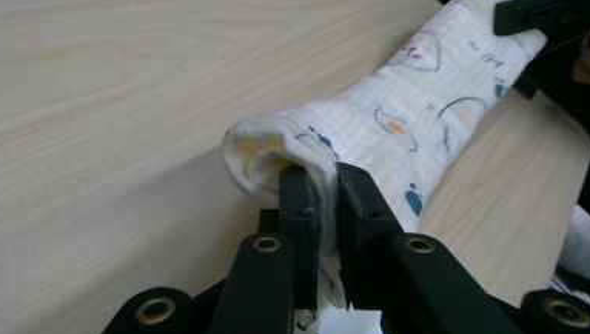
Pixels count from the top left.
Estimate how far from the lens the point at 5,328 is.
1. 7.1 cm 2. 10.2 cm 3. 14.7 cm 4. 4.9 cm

2

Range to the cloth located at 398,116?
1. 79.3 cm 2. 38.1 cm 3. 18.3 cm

3

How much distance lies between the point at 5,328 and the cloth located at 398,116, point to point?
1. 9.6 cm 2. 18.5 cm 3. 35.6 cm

2

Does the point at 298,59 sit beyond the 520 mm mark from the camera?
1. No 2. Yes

1

